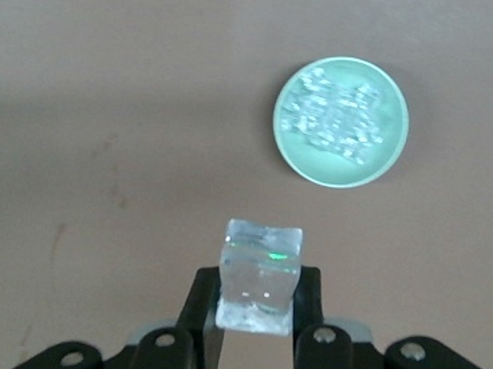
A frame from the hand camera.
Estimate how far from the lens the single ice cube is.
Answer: 14.3cm
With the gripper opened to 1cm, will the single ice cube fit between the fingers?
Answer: No
